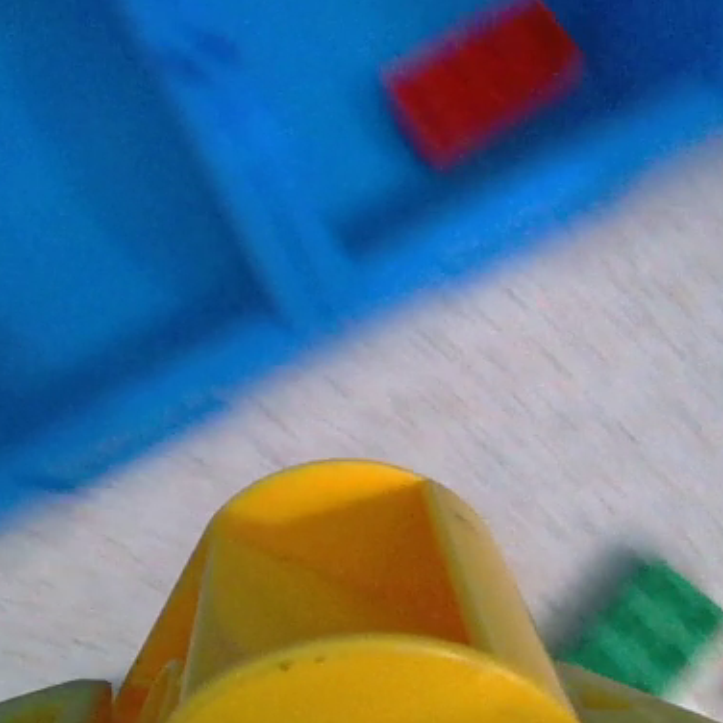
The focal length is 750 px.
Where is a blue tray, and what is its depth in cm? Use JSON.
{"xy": [60, 433], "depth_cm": 24.7}
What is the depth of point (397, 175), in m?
0.294
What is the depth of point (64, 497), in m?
0.301
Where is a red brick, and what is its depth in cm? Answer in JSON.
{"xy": [483, 74], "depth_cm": 27.4}
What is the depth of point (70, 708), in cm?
7.9
